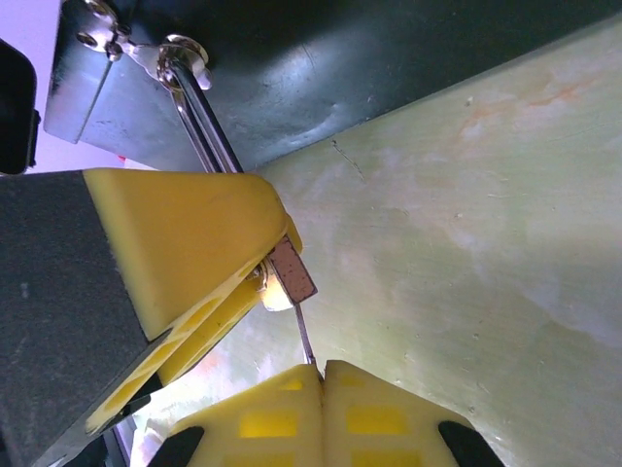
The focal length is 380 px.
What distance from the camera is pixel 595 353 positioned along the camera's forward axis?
7.9 cm

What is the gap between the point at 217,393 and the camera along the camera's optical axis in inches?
8.34

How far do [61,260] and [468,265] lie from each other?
0.097 m

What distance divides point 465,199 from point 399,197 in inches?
0.99

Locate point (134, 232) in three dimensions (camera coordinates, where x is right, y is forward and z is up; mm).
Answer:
(-33, 70, 0)

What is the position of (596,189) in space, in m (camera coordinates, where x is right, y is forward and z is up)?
(0.064, 0.084, 0.010)

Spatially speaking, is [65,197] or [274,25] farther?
[274,25]

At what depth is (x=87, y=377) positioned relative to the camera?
67 millimetres

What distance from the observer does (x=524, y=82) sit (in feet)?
0.336

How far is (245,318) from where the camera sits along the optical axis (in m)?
0.201

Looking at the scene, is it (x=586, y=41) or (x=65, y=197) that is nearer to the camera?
(x=65, y=197)

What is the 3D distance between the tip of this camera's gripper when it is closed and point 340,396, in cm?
2.0

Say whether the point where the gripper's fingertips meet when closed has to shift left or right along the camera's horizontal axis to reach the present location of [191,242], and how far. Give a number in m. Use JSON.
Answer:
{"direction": "left", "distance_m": 0.026}

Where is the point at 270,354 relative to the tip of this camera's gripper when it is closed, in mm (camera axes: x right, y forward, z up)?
(-22, 84, -20)

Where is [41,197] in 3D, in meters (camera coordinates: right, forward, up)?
(-0.050, 0.069, 0.007)

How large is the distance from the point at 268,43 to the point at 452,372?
104 mm

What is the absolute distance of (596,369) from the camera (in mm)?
79

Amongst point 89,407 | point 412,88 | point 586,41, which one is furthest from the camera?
point 412,88

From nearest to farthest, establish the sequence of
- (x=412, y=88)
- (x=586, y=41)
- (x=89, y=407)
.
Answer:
1. (x=89, y=407)
2. (x=586, y=41)
3. (x=412, y=88)

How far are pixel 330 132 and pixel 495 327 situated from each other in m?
0.100

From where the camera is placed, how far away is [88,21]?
0.328 feet

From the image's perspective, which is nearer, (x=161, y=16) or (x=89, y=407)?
(x=89, y=407)

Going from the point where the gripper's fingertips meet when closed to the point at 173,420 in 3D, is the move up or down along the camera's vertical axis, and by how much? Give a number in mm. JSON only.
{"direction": "down", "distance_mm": 91}

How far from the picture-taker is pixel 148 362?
0.076 m

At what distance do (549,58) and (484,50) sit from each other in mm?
16

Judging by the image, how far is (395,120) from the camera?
0.456ft

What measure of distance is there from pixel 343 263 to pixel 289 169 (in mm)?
68
